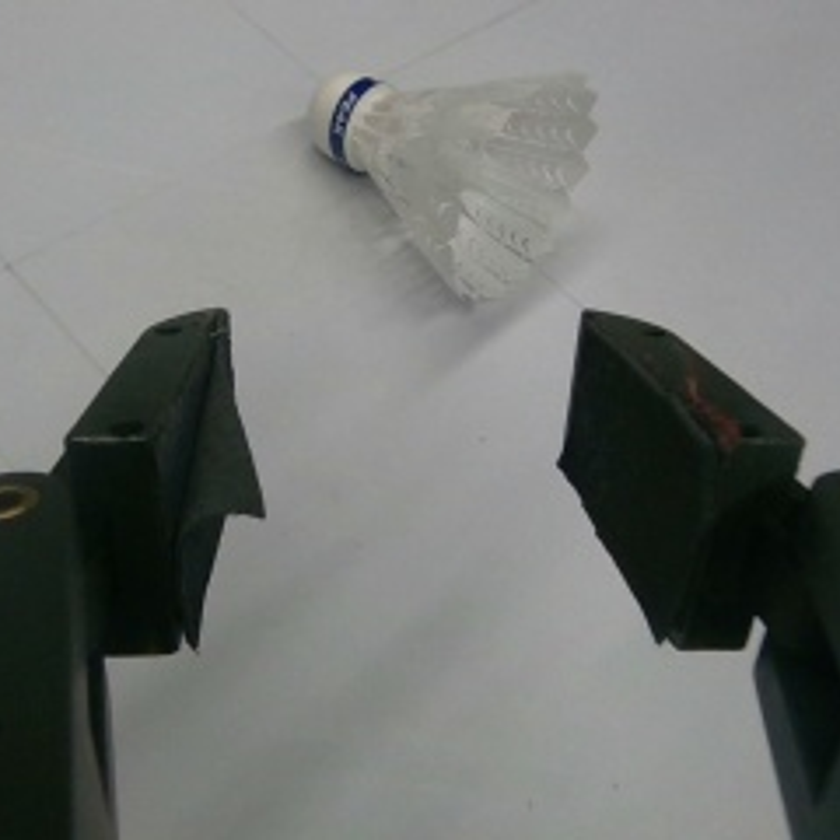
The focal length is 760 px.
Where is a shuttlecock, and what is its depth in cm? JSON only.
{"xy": [463, 155], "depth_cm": 18.1}
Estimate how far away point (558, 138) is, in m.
0.206
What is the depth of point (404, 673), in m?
0.166
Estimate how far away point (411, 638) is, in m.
0.170
